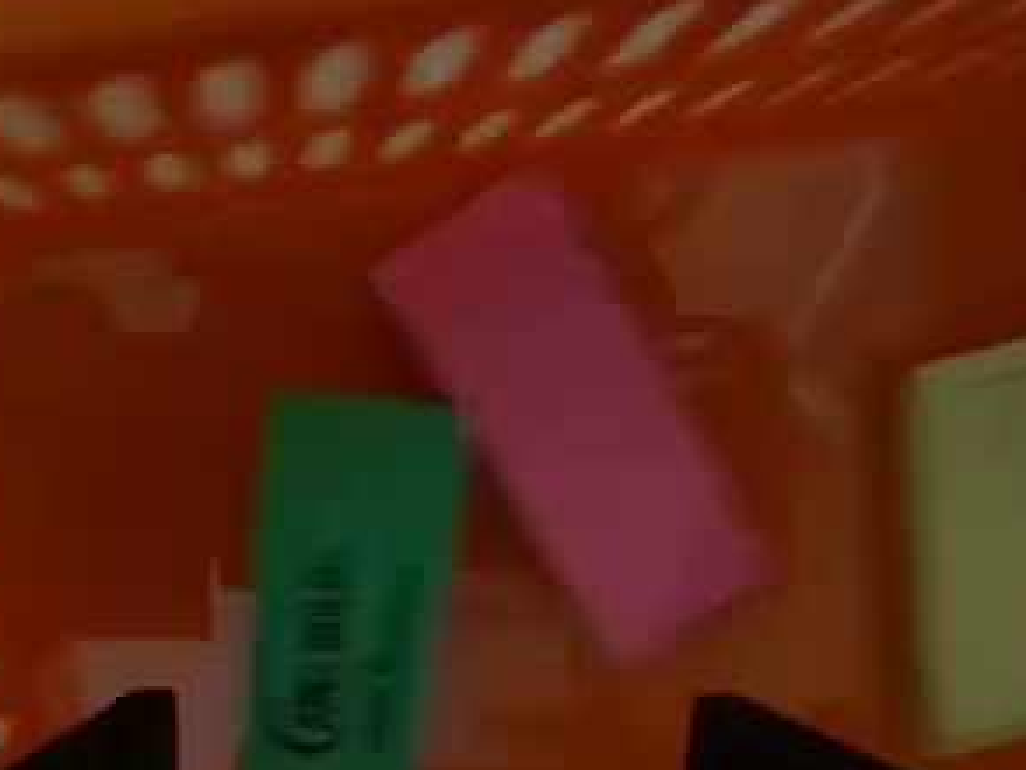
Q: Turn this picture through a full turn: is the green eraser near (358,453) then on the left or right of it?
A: left
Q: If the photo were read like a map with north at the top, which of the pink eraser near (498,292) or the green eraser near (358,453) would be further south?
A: the green eraser
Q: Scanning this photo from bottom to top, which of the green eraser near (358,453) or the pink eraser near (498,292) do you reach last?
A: the pink eraser
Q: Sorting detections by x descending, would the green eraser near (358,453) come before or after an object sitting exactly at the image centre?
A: after
